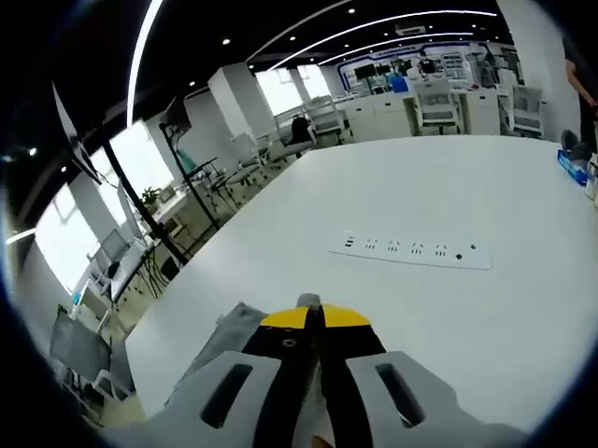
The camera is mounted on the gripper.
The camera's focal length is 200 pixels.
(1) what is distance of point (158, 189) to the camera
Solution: 245.1 cm.
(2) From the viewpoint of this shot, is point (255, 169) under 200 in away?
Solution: Yes.
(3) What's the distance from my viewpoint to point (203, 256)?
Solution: 55.5 cm.
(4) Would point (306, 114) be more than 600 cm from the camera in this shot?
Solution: No.
